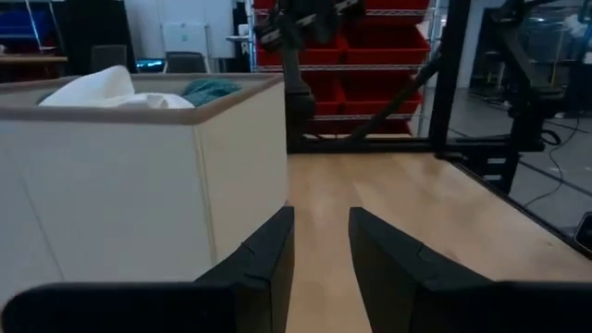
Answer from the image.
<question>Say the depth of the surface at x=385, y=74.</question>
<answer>Roughly 85 in.</answer>
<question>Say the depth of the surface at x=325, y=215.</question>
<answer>Roughly 18 in.</answer>
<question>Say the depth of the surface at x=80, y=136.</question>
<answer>Roughly 8 in.</answer>
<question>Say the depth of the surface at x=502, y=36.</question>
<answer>Roughly 28 in.</answer>
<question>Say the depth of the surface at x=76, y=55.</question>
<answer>Roughly 137 in.</answer>
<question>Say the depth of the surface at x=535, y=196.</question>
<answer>Roughly 85 in.</answer>
